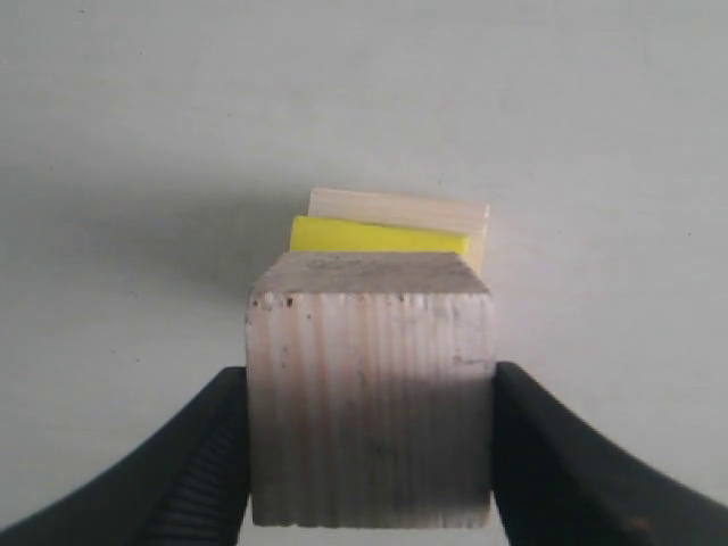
**Is pixel (x=478, y=134) more remote from the camera than pixel (x=35, y=203)?**
No

**Work out whether pixel (x=58, y=338) or pixel (x=420, y=261) is the more distant one.**
Pixel (x=58, y=338)

**Where along the depth axis is pixel (x=563, y=168), counting from the camera? [cm]**
30.6 cm

**Compare the depth of pixel (x=706, y=300) and pixel (x=303, y=182). Which is farther?**
Pixel (x=303, y=182)

